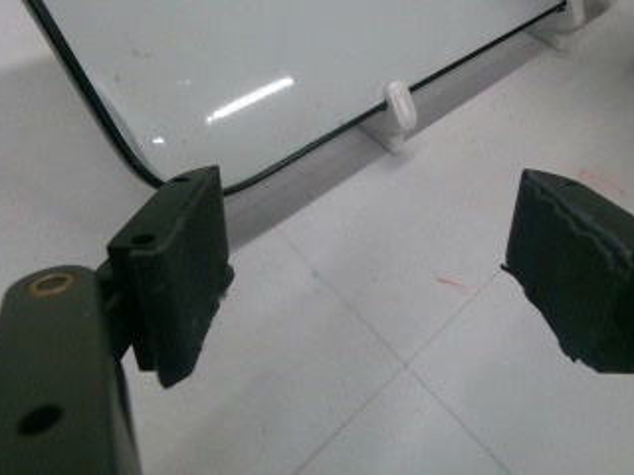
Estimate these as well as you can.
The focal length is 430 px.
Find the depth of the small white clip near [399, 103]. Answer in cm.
roughly 19.4 cm
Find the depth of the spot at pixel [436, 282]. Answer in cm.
roughly 17.8 cm
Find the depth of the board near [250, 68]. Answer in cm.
roughly 15.7 cm
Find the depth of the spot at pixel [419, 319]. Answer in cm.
roughly 16.8 cm
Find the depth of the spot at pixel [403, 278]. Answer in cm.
roughly 17.8 cm
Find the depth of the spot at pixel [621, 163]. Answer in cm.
roughly 23.0 cm
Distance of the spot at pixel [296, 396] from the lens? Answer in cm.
roughly 14.8 cm
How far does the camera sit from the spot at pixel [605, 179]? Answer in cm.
roughly 22.2 cm
